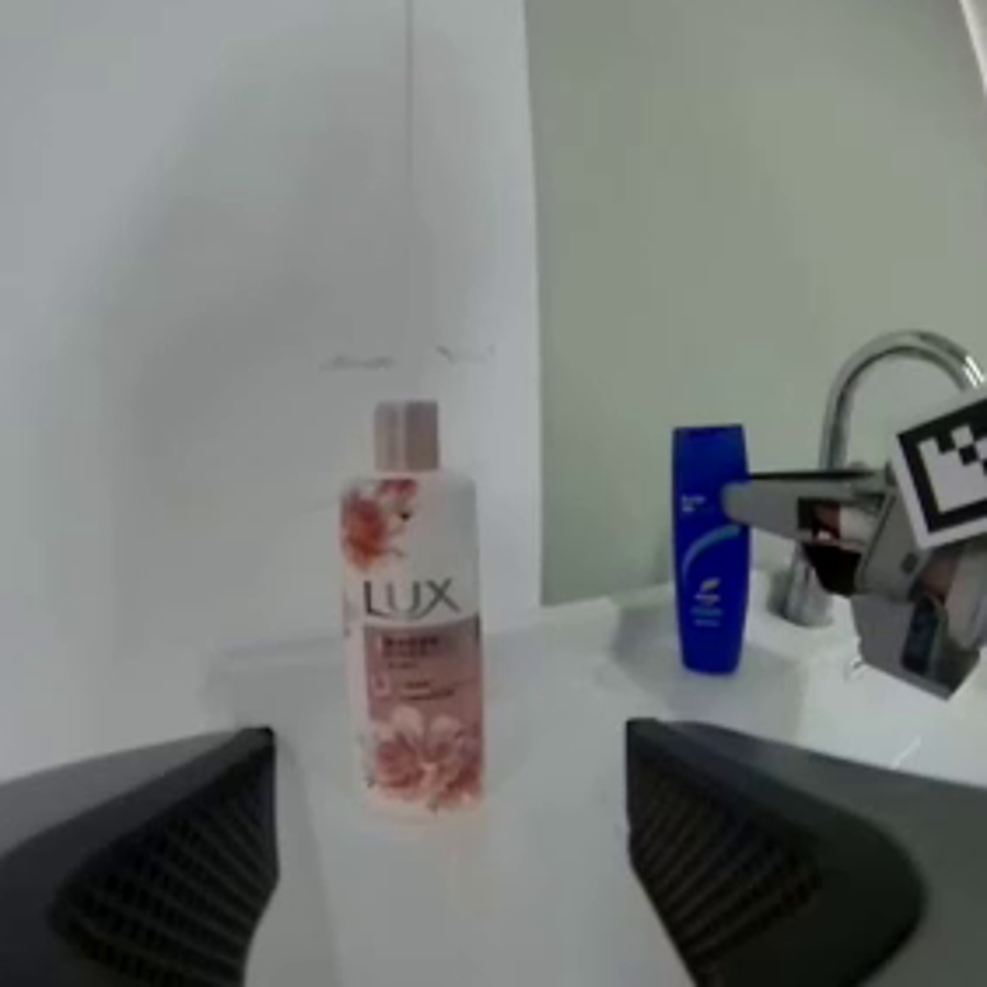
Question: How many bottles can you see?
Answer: There are two bottles.

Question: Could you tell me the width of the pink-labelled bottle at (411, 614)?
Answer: 64 millimetres

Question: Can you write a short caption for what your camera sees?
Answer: Toiletries stand by a sink, with one of them in front of an open gripper.

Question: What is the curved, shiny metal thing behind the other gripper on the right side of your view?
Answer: A faucet.

